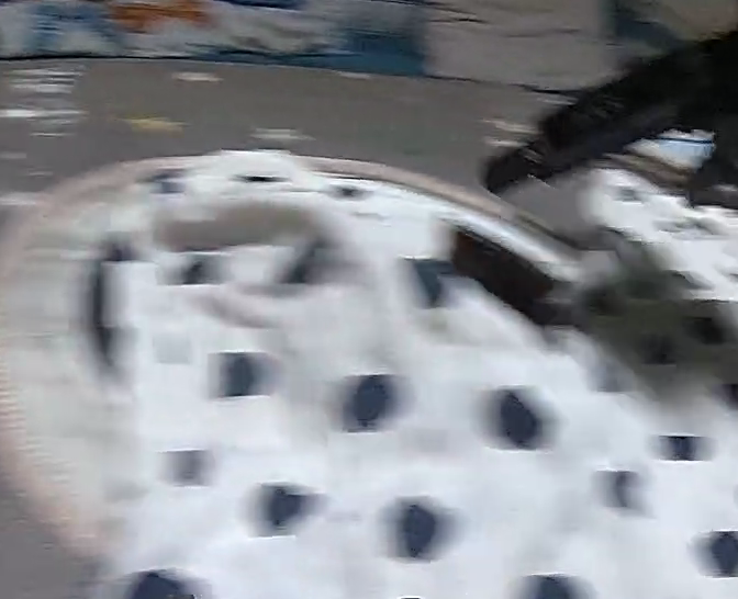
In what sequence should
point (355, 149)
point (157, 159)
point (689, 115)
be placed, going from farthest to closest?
point (355, 149), point (157, 159), point (689, 115)

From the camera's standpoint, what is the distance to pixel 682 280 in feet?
1.385

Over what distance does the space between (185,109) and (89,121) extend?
65mm

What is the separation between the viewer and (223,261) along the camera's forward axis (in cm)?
31.4

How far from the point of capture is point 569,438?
10.81 inches

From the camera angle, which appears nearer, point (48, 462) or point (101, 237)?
point (48, 462)

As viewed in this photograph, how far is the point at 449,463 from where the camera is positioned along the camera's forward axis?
0.813 ft

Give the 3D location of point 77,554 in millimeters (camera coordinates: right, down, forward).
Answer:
(-73, 63, 190)

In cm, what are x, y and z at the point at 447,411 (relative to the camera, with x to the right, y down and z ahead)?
(2.6, 3.7, 26.7)

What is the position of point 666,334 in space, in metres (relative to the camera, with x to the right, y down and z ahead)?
(0.138, 0.013, 0.363)

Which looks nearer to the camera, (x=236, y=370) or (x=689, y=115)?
(x=236, y=370)

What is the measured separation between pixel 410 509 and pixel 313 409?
4.6 cm

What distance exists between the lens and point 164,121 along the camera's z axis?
45.6cm

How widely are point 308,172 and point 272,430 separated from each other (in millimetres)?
200

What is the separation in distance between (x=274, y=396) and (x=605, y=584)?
0.117 m

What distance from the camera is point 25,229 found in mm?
321

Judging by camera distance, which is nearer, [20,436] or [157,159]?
[20,436]

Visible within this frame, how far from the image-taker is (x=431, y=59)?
2.094 m

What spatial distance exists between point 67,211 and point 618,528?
25.8 centimetres

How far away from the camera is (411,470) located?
242 mm

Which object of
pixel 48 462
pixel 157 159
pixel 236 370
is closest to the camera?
pixel 48 462

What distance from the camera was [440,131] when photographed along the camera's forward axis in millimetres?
543

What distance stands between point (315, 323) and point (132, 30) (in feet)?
5.322
